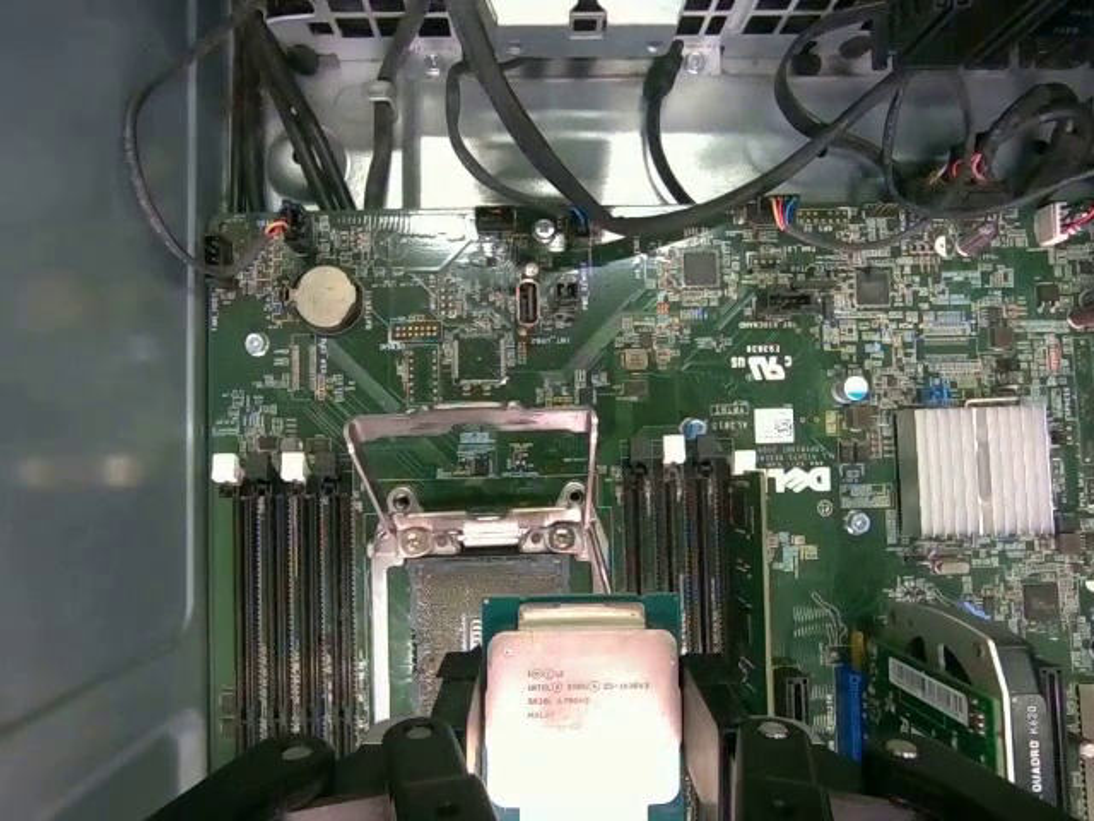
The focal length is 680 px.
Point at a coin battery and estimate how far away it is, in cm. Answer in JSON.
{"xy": [327, 296], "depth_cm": 21.6}
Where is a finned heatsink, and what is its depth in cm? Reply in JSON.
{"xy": [975, 471], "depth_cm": 21.5}
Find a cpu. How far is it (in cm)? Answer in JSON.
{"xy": [573, 720], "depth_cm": 14.3}
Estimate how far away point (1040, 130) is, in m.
0.234
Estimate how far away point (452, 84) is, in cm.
24.0
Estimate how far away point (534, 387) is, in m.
0.223
